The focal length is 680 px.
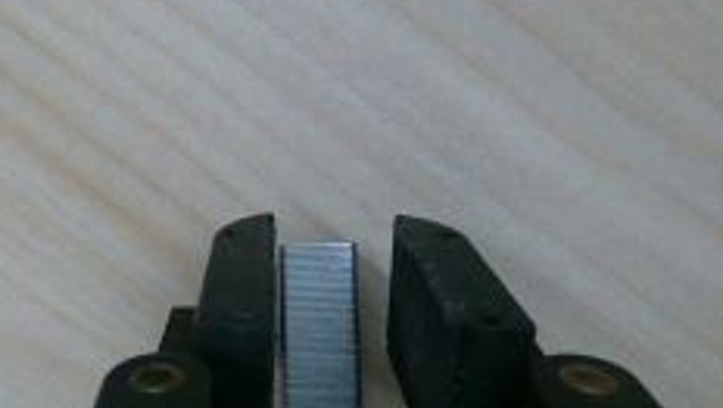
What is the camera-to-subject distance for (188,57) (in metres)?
0.123

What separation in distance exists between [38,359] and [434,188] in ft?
0.249

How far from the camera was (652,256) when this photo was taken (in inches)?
4.99

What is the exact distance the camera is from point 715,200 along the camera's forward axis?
0.130 metres

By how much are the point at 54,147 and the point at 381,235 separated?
6.1cm

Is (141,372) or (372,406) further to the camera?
(372,406)

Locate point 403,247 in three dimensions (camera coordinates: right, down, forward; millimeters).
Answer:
(5, 6, 90)

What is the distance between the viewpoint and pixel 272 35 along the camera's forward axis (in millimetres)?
126

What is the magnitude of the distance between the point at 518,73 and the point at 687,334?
5.5 centimetres

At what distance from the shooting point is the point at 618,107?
5.16 inches

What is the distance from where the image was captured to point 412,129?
12.6cm

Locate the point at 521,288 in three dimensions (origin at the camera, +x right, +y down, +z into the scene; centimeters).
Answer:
(2.8, 1.5, 12.3)

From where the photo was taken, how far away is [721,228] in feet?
0.424

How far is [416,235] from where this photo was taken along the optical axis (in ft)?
0.296

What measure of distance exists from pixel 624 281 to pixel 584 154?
0.024 meters

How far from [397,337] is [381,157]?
0.133 feet

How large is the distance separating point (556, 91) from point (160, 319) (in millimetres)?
83

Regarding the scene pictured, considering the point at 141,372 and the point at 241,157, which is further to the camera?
the point at 241,157

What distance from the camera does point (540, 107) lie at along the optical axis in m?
0.129

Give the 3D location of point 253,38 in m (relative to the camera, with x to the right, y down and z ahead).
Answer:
(-0.020, -0.031, 0.125)

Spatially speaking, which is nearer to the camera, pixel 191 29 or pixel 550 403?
pixel 550 403
